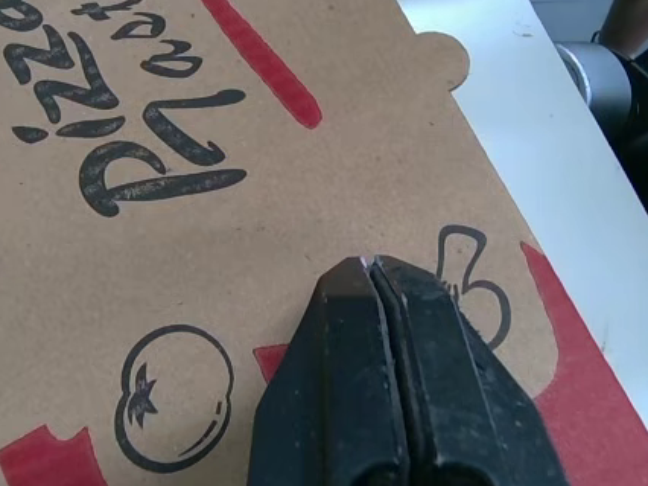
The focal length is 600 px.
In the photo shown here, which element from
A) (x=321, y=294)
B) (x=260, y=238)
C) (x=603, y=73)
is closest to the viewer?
(x=321, y=294)

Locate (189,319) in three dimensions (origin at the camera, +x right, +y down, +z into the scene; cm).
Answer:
(-2.3, 1.3, 10.3)

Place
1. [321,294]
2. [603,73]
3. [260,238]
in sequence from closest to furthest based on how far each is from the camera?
1. [321,294]
2. [260,238]
3. [603,73]

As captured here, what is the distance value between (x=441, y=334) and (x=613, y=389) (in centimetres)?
4.3

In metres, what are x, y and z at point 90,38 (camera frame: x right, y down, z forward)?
(-0.055, -0.048, 0.140)

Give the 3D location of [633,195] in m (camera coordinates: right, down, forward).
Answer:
(0.125, -0.019, 0.243)

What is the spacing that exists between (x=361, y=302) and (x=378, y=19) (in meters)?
0.081

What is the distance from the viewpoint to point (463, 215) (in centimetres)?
10.6

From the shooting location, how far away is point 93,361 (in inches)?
3.99

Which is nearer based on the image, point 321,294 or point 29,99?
point 321,294

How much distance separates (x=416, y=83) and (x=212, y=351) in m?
0.068

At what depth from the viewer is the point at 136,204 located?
116 millimetres

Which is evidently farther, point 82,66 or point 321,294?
point 82,66

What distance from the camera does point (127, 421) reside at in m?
0.097

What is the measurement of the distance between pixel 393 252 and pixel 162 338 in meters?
0.043

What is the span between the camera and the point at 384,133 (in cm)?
11.9

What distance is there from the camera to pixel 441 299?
0.076 meters

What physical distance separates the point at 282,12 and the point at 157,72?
3.4 centimetres

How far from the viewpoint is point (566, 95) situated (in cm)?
25.8

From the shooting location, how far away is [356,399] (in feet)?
0.207

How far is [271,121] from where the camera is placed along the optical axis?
0.400 feet

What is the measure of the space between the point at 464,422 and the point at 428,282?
2.2 cm

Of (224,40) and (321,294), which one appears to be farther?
(224,40)
